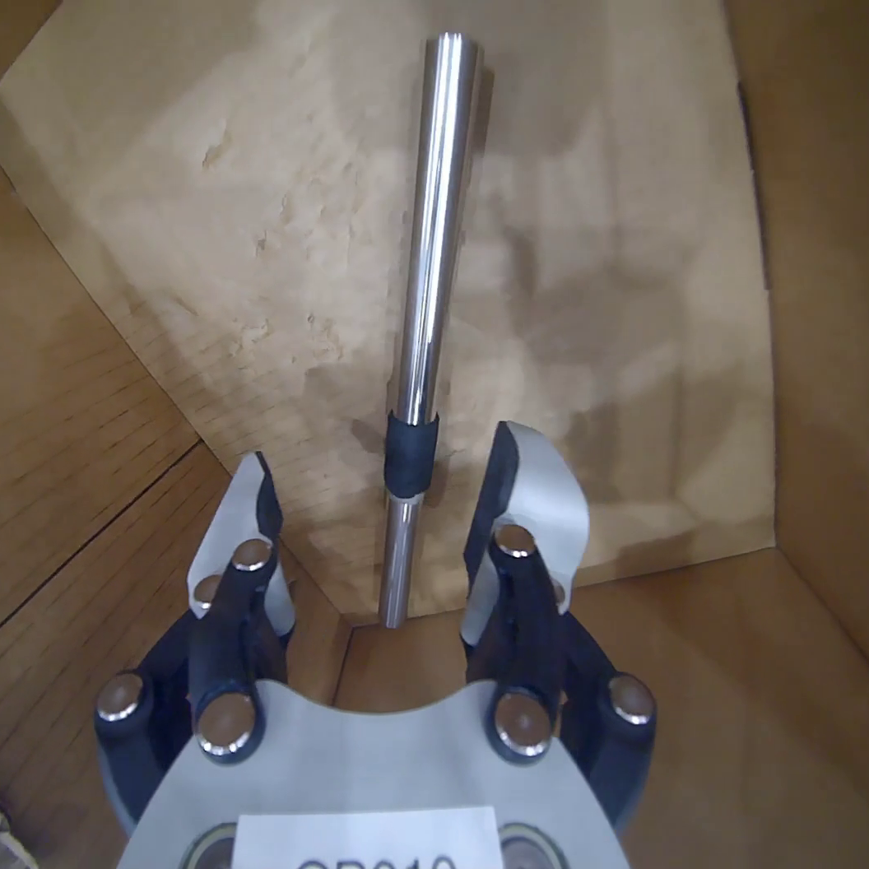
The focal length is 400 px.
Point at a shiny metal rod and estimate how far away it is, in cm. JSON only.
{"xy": [425, 247], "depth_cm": 11.1}
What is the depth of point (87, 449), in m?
0.136
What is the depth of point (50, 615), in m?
0.112
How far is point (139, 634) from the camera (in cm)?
13.3
